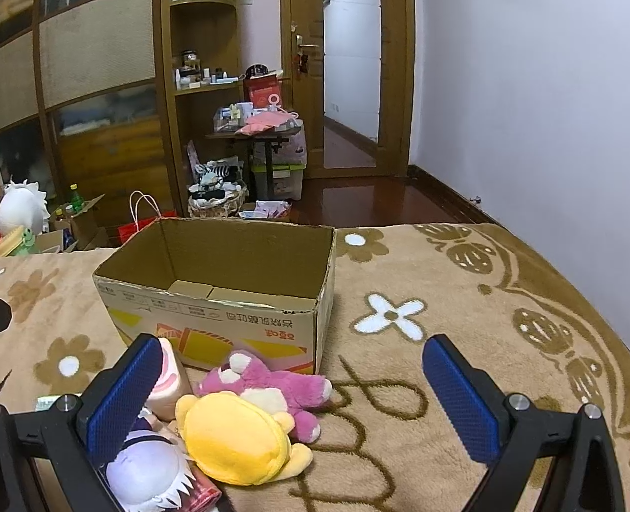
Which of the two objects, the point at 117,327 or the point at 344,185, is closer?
the point at 117,327

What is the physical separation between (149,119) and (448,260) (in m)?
1.400

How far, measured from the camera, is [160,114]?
3.695 feet

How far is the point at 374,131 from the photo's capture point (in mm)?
2045

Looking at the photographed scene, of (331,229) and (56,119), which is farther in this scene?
(56,119)

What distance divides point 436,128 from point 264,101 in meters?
1.120

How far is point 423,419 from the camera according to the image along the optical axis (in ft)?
0.830

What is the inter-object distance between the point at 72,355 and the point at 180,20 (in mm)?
1485

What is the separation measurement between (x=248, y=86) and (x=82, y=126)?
943 millimetres

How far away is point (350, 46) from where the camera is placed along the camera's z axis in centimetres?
167.6

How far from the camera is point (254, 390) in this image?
9.76 inches

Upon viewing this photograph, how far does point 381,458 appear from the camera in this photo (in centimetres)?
22.6

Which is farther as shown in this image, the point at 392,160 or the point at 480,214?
the point at 392,160

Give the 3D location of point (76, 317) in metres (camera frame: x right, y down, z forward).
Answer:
(-0.354, 0.097, 0.354)

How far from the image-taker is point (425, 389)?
0.281 m

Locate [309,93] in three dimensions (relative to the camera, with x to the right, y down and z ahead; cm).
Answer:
(-2.5, -102.6, 176.5)

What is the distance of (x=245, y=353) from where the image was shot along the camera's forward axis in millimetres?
261

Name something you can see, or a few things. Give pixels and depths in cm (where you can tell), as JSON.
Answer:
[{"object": "pink plush", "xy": [270, 383], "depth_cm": 25.1}, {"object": "open cardboard box", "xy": [225, 296]}, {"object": "yellow plush", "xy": [235, 438], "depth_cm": 19.7}, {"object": "purple-and-white doll", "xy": [145, 471], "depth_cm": 15.2}]
